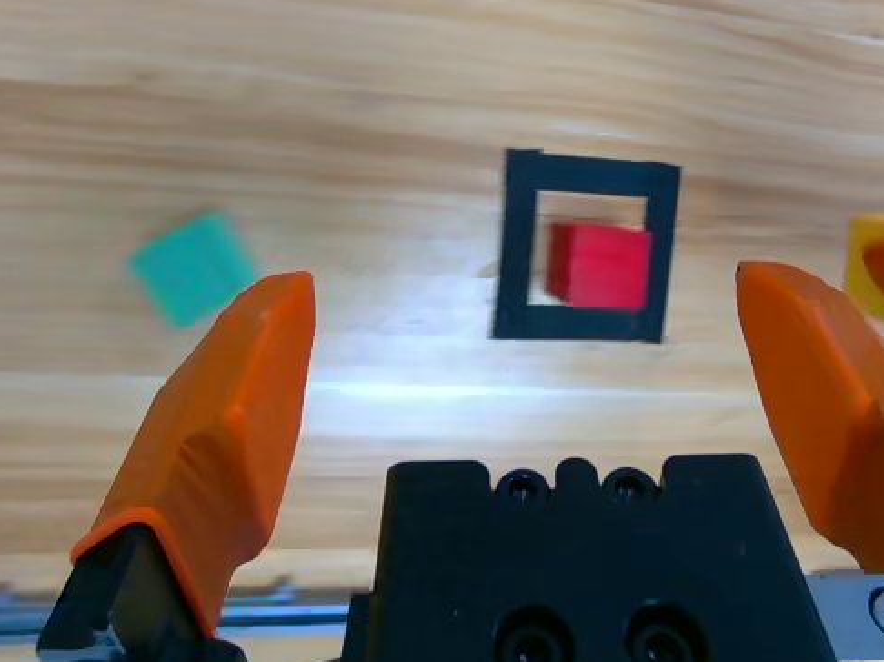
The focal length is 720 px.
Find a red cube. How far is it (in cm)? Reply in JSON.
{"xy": [597, 271], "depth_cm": 35.5}
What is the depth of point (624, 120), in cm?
39.3
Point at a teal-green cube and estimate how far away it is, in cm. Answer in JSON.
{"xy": [191, 271], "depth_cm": 31.7}
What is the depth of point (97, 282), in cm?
34.7
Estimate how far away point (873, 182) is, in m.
0.428
